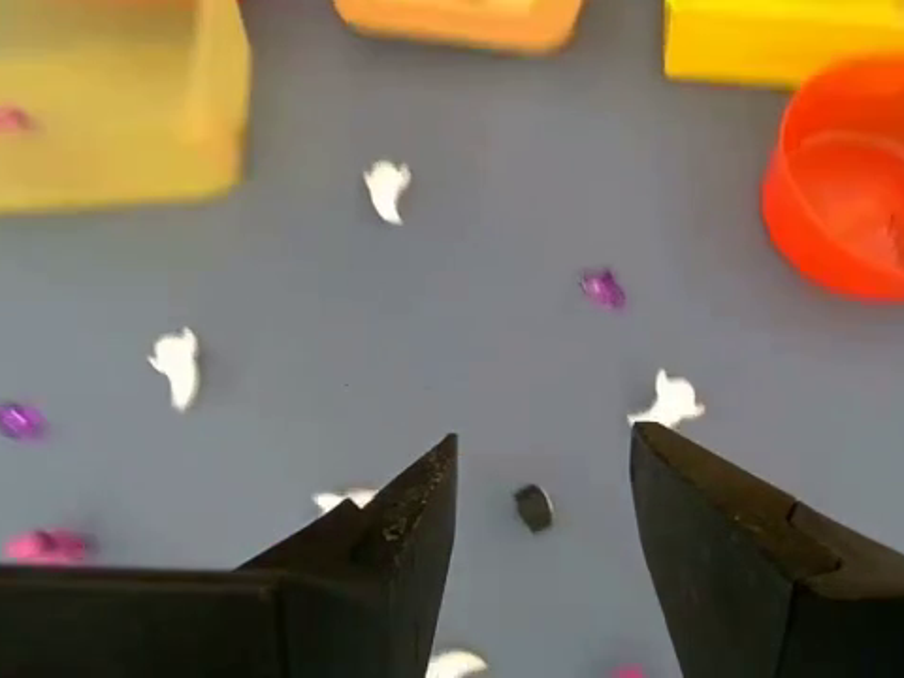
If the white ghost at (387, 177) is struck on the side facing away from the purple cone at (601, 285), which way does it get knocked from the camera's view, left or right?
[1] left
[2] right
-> [2] right
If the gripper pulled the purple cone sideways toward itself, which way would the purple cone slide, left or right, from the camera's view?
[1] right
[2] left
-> [2] left
